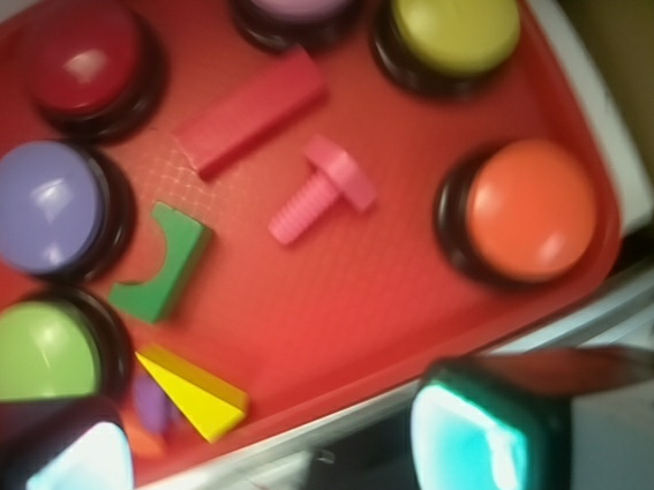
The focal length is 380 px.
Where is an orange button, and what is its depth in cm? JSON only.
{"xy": [531, 206], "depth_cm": 19.3}
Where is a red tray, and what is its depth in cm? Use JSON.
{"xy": [315, 325], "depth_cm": 23.0}
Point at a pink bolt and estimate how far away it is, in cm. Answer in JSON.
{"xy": [338, 178], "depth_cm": 19.5}
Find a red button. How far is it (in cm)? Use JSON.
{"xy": [82, 46], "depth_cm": 20.2}
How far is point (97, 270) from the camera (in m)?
0.224
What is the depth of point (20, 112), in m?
0.234
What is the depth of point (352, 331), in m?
0.229
